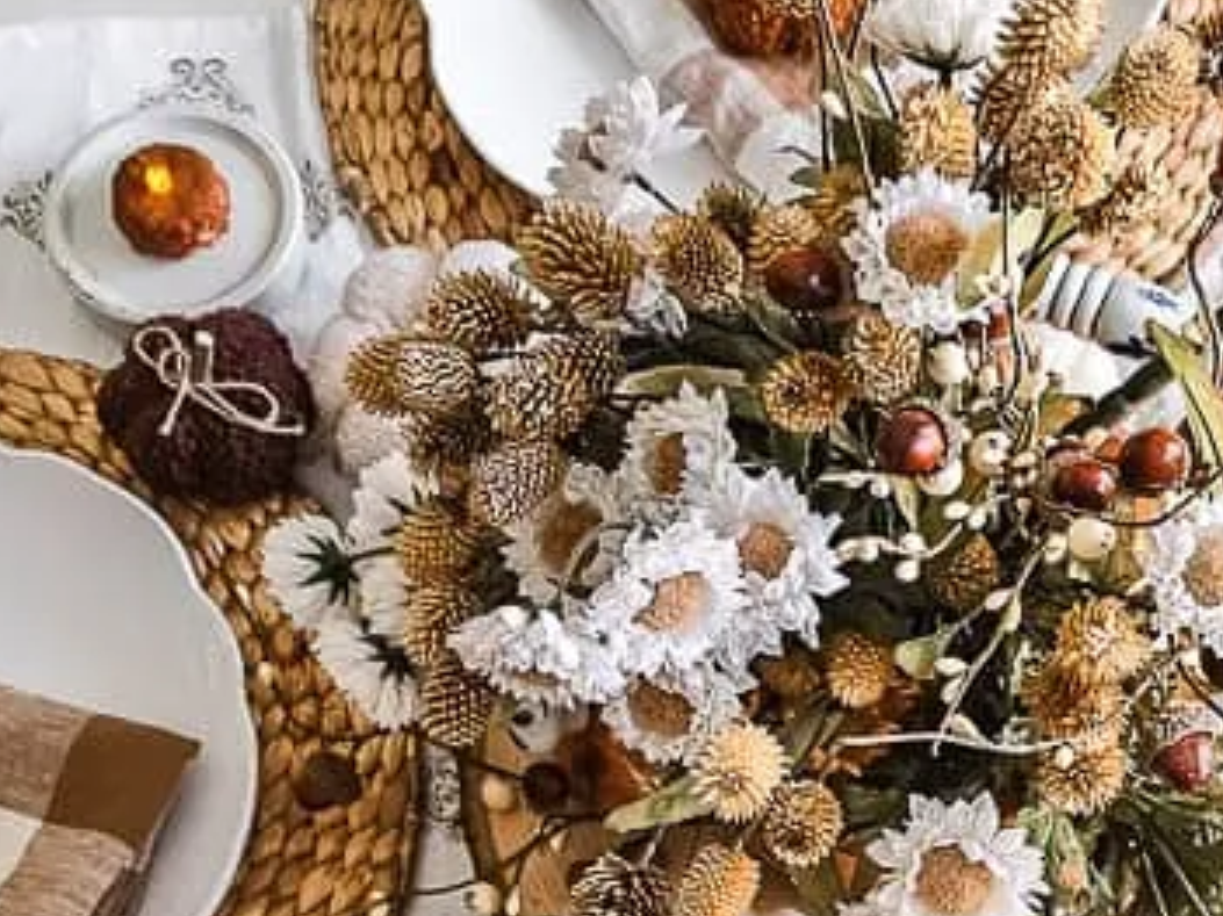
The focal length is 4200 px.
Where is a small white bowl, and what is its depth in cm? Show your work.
Location: (193, 273)
Opposite edges: (43, 245), (301, 189)
Span in pixels = sqrt((301 - 43)^2 + (245 - 189)^2) = 264 px
Real span: about 9.3 cm
Depth = focal length * real span / span in pixels = 4200 * 9.3 / 264 = 148.0 cm
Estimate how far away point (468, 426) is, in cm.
119.7
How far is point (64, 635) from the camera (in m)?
1.454
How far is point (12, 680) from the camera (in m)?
1.450
